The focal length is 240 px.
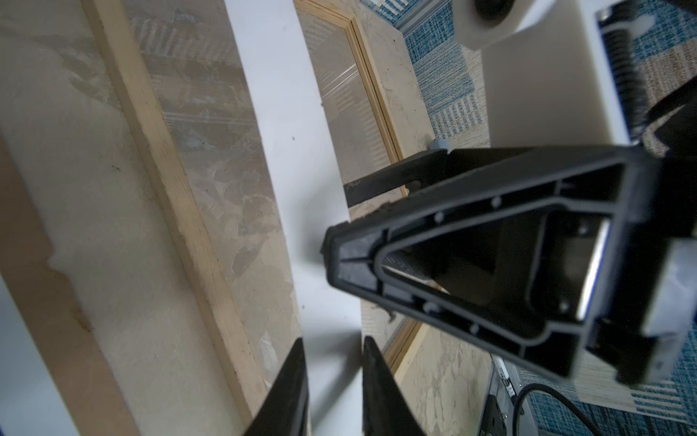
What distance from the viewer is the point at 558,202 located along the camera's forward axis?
2.52 inches

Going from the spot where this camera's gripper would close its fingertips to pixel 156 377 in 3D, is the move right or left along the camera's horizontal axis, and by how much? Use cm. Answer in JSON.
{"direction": "left", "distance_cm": 9.9}

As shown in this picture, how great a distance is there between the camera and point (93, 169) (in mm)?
139

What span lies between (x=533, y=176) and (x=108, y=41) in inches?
8.55

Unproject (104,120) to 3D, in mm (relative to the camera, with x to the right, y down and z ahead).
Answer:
(-140, -51, 147)

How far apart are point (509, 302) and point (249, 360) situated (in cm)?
14.8

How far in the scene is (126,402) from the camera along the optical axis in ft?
0.41

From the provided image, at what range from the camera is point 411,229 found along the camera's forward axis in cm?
7.0

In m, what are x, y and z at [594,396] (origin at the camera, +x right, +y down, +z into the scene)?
(0.566, 0.377, 0.530)

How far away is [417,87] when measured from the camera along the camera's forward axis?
0.56 metres

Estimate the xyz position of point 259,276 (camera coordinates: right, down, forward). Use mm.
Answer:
(-60, 49, 192)

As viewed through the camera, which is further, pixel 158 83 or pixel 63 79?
pixel 158 83

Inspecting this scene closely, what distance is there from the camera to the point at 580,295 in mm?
69

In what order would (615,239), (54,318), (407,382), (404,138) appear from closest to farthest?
(615,239)
(54,318)
(407,382)
(404,138)

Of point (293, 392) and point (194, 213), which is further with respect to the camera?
point (194, 213)

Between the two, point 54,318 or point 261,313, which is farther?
point 261,313

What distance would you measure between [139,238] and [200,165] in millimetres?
61

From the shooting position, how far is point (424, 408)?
304 mm

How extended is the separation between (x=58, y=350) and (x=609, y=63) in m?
0.24

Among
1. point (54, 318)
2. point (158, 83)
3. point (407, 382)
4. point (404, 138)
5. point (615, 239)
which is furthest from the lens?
point (404, 138)

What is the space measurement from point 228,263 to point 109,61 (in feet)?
0.46

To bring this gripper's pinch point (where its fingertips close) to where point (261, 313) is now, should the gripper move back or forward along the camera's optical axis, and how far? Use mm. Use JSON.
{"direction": "forward", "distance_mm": 92}

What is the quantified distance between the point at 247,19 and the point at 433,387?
1.345 ft

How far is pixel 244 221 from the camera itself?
0.635 ft

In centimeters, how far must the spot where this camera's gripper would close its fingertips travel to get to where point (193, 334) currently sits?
10.9

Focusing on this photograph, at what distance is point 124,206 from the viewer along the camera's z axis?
14.5 centimetres

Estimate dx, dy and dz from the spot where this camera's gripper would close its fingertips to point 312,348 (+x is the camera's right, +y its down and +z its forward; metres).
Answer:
(-0.007, -0.007, -0.010)
